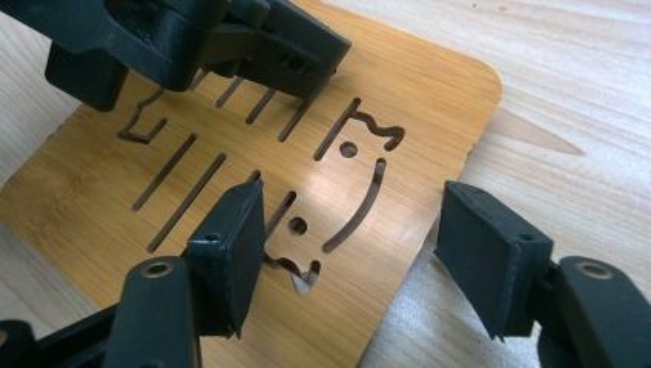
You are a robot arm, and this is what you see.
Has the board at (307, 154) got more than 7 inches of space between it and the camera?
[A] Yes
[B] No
[B]
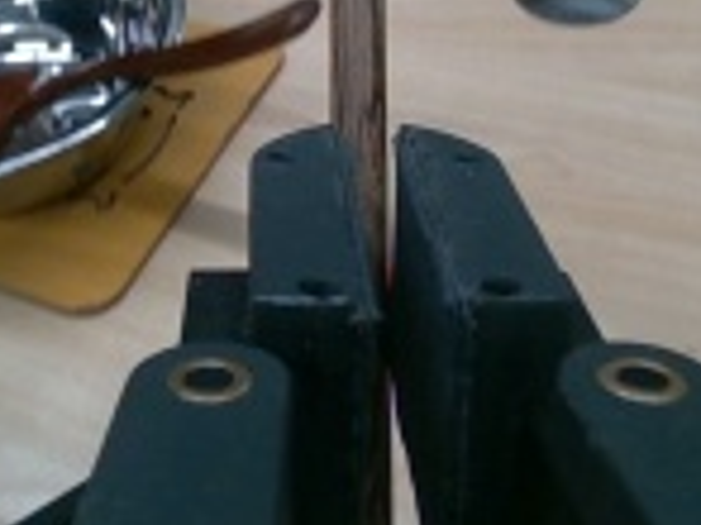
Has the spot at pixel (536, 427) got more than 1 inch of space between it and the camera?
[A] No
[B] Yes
[B]
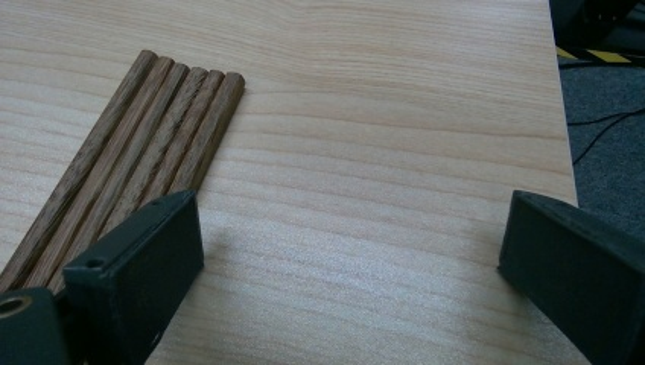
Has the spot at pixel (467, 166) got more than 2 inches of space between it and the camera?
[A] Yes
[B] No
[A]
